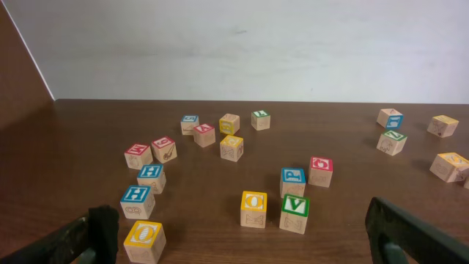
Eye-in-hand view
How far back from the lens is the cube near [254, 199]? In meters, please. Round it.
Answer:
Approximately 0.29 m
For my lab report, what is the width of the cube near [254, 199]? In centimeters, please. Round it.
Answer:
Approximately 3 cm
